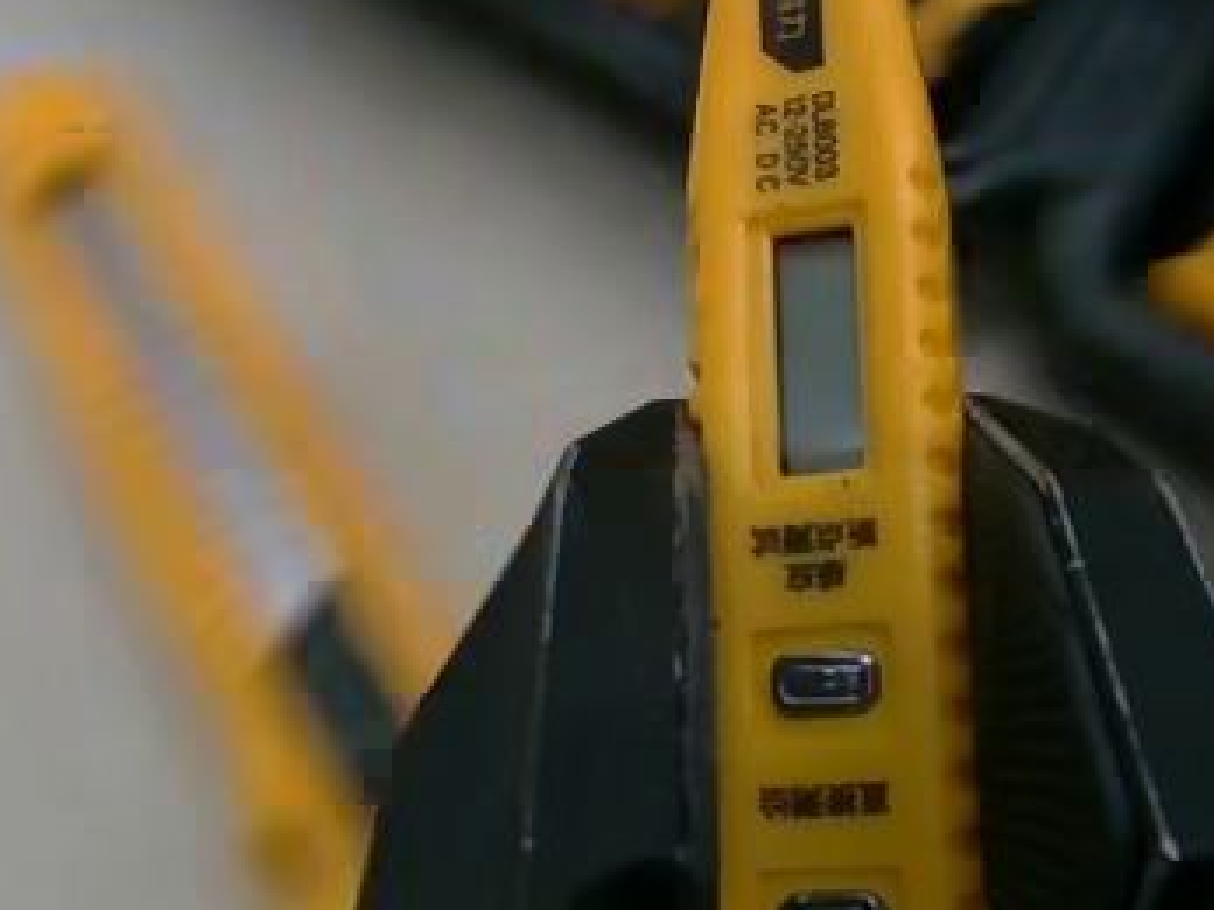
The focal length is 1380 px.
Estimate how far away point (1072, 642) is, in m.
0.065
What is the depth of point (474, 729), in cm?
6.4
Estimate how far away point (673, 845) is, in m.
0.058
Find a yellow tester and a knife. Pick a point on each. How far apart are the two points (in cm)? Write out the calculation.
Yellow tester: at (830, 736), depth ≈ 8.1 cm
Knife: at (162, 474), depth ≈ 18.5 cm
Difference in the image plane ≈ 8.7 cm
Depth difference = 18.5 − 8.1 = 10.4 cm
Distance = √(difference in the image plane² + depth difference²) = √(8.7² + 10.4²) = 13.6 cm
